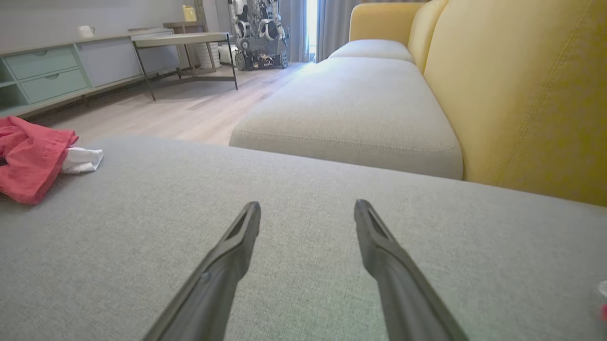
larger camera distance point (354, 67) or point (376, 44): point (376, 44)
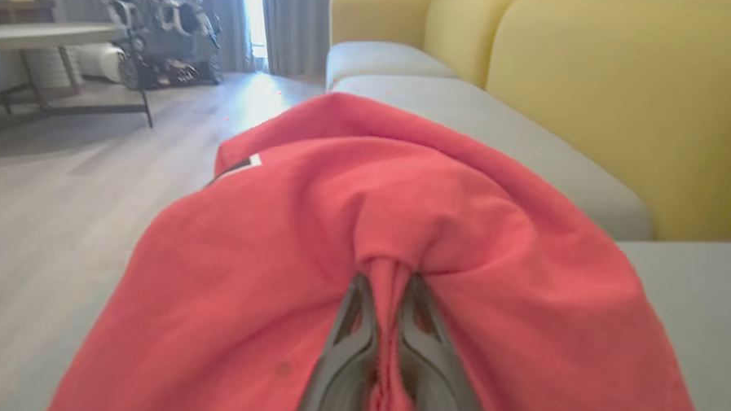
larger camera distance point (548, 290) or point (707, 41): point (707, 41)
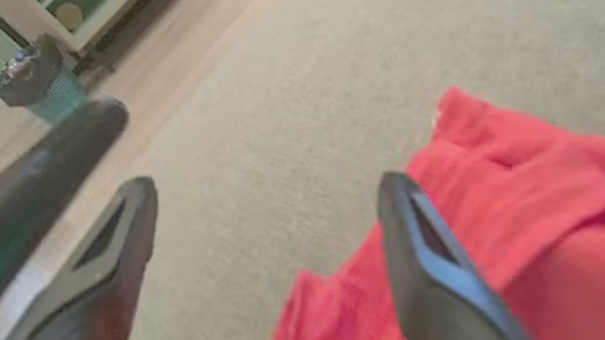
larger camera distance point (17, 15) or point (165, 99): point (17, 15)
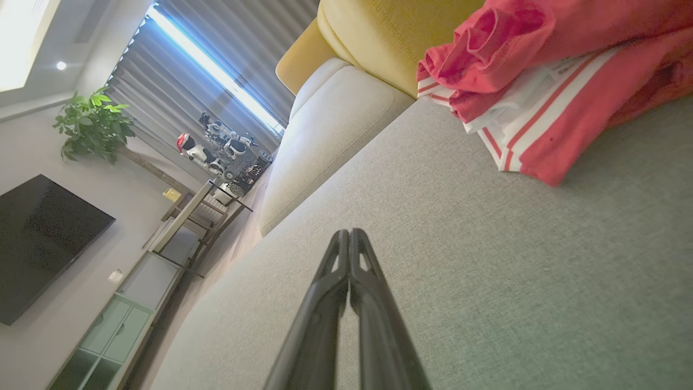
larger camera distance point (123, 377) or point (592, 43): point (123, 377)
